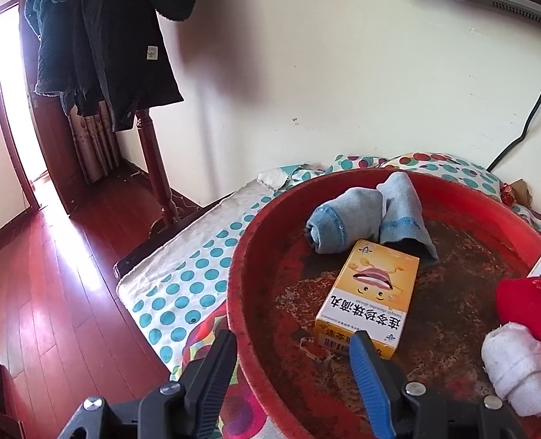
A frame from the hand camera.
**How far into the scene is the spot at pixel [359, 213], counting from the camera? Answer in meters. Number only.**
0.205

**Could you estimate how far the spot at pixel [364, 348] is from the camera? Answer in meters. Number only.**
0.093

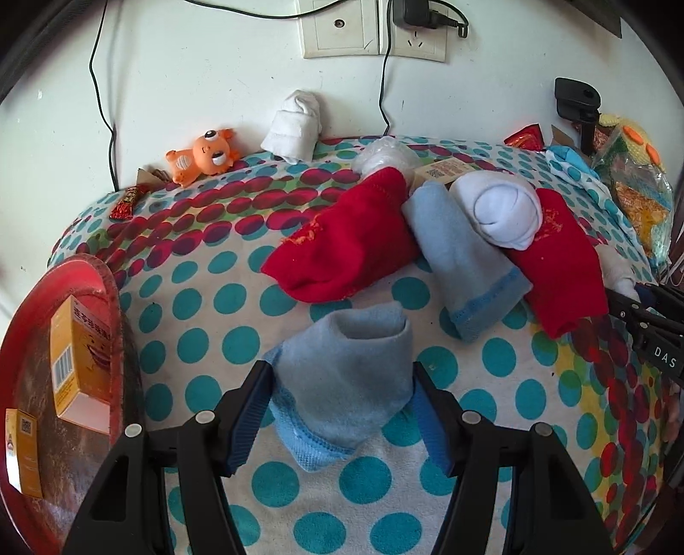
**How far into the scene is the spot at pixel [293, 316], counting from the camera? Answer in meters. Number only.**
0.155

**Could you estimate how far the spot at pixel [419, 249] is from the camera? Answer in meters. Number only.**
0.164

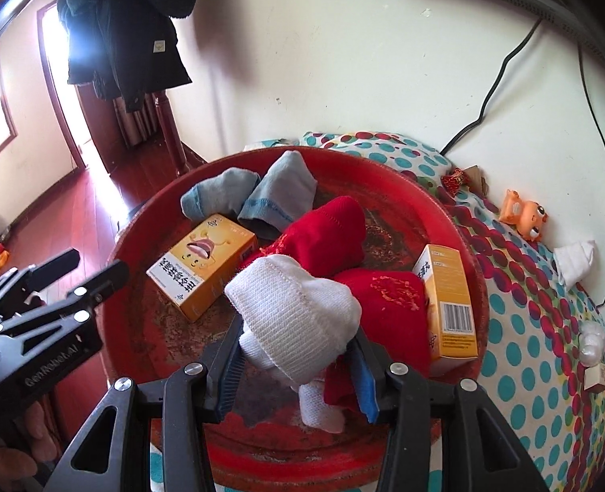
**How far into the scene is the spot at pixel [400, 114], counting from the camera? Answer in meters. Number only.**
0.346

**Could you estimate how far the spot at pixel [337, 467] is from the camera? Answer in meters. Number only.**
0.100

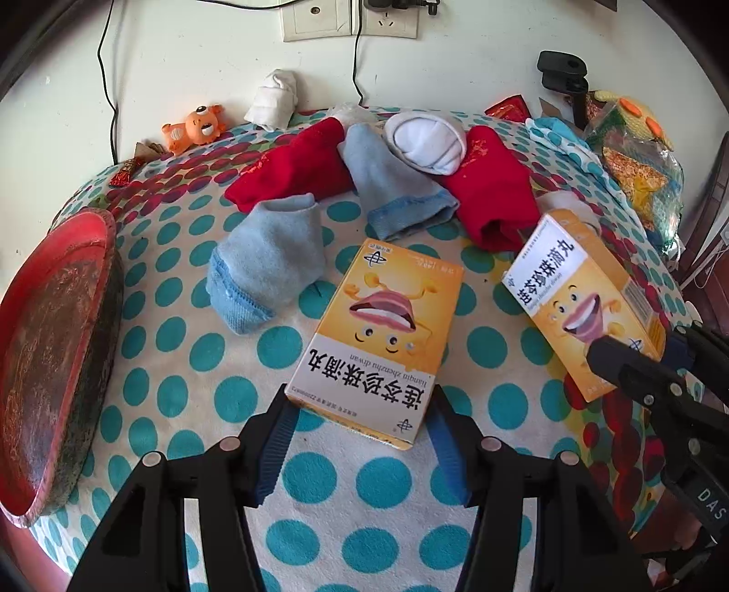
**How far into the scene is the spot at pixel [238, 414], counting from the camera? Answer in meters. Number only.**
0.124

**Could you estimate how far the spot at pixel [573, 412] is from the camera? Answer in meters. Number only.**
0.118

